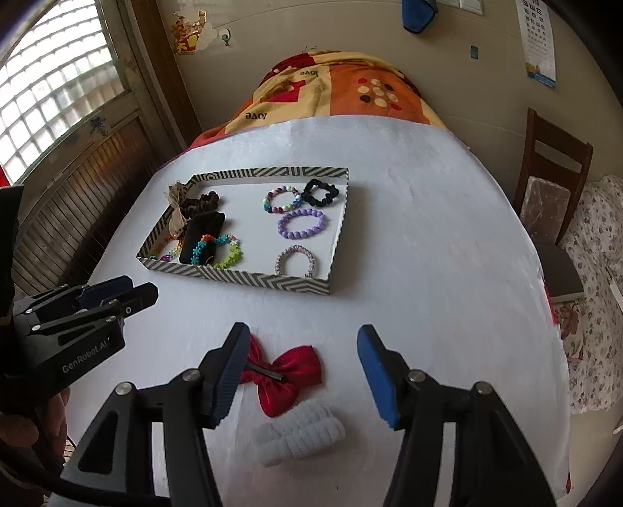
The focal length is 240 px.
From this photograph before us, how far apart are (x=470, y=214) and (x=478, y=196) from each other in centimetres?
6.5

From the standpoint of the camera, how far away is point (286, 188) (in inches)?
16.58

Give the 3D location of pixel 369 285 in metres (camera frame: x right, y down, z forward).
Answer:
(0.071, 0.039, 0.288)

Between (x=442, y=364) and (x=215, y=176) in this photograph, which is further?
(x=215, y=176)

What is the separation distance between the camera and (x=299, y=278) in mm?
263

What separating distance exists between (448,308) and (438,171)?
0.28 meters

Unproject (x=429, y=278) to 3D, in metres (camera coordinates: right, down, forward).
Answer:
(0.153, 0.031, 0.282)

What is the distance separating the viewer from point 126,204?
56.8 centimetres

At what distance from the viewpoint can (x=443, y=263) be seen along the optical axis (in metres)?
0.29

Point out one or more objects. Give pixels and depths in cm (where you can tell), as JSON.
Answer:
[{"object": "wooden chair", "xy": [555, 187]}, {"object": "white scrunchie", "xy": [298, 434], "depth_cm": 16.1}, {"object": "purple bead bracelet", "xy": [301, 223]}, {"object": "floral-covered seat", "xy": [598, 293]}, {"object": "striped shallow box", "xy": [250, 280], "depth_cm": 29.3}, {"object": "red bow clip", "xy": [287, 371], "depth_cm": 22.2}]

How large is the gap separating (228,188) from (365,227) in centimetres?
28.9

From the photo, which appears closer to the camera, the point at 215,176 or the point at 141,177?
the point at 215,176

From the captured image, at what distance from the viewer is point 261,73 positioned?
2.073 feet

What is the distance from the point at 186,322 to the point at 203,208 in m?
0.22

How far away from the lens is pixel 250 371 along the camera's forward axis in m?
0.22

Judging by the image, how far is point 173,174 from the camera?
0.52m

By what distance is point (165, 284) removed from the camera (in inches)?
12.89
